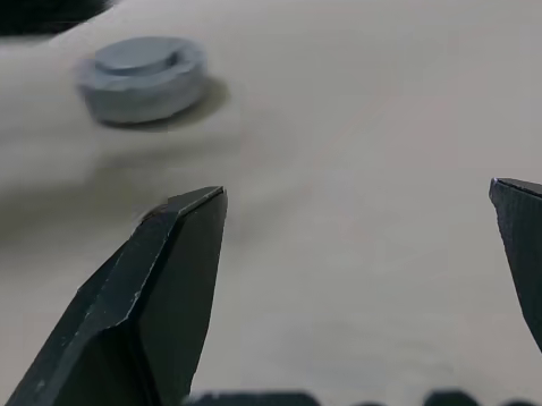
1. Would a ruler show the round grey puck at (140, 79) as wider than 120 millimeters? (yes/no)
No.
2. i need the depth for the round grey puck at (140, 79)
0.287 meters.
